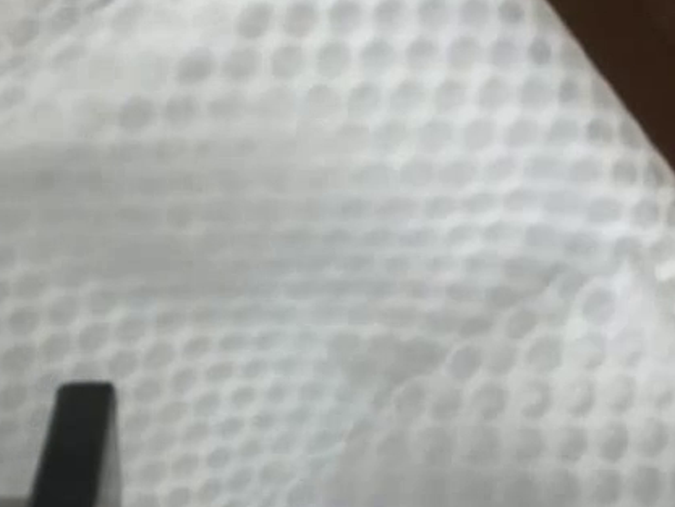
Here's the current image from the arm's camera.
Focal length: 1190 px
Distance of the spot at pixel (x=539, y=261) from the lens (centimeters)?
Roughly 18.7 centimeters
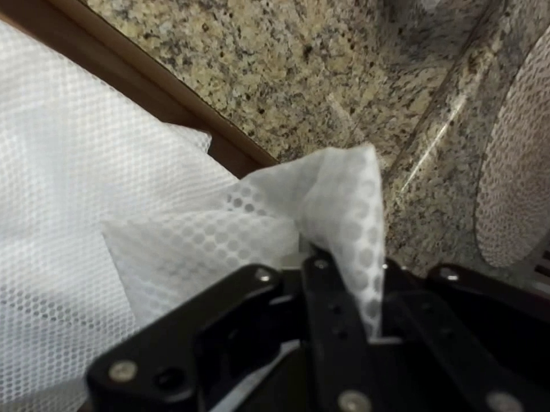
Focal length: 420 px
Distance of the spot at pixel (x=364, y=319) from the lens (centimeters)?
Roughly 11.4 centimeters
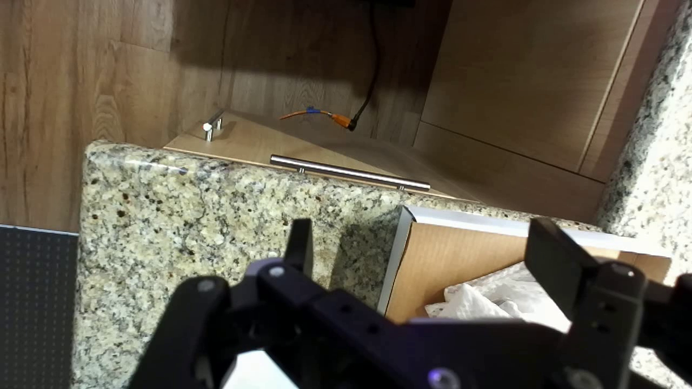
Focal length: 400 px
Distance of the spot at pixel (x=97, y=38) from the lens (centimeters)?
Roughly 104.0 centimeters
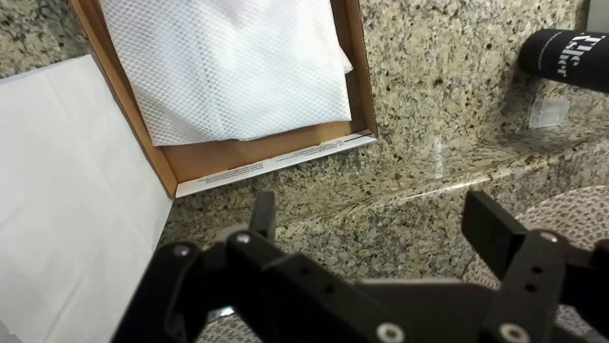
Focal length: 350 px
Distance of the spot at pixel (x=68, y=311) from the lens (centimeters)?
Roughly 27.4 centimeters
